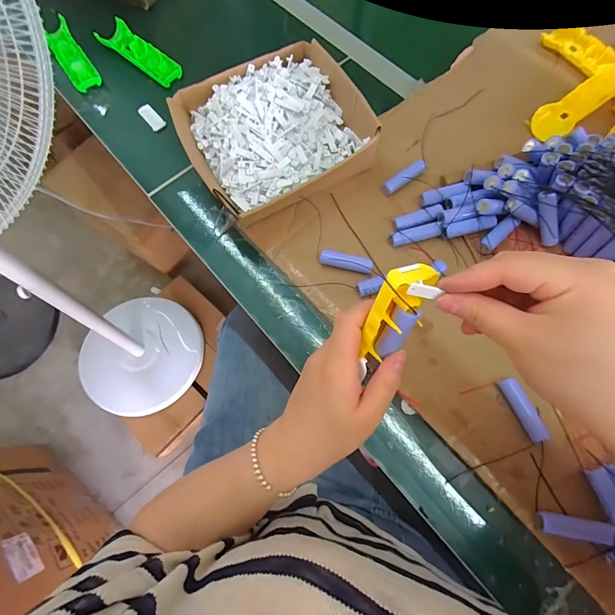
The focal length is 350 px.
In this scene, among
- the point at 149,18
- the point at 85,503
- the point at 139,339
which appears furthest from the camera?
the point at 139,339

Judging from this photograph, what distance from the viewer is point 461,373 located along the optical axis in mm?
396

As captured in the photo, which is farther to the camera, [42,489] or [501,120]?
[42,489]

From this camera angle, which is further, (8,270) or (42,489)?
(42,489)

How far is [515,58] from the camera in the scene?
0.547 metres

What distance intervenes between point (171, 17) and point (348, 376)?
0.807 m

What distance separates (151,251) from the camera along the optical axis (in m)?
1.141

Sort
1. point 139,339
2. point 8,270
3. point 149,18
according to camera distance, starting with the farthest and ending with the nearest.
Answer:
point 139,339 → point 149,18 → point 8,270

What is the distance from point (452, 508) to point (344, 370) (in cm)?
23.5

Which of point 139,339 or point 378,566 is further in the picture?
point 139,339

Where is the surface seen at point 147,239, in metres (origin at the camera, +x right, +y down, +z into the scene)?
(-0.503, -0.214, 1.098)

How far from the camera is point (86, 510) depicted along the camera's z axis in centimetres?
89.7

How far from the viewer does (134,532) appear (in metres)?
0.324

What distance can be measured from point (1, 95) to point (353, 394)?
453mm

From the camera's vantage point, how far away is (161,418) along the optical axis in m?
1.023

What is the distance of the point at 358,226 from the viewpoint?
0.477 meters

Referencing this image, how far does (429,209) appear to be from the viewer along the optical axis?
1.486 feet

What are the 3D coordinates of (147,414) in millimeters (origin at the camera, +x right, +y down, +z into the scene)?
(-466, 311, 1020)

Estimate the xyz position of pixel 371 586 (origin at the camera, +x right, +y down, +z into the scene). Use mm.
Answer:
(44, 192, 240)

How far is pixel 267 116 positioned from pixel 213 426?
43.9 centimetres

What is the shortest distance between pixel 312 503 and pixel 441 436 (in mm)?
160

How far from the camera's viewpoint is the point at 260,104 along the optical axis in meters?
0.480

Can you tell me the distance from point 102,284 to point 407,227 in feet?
3.990
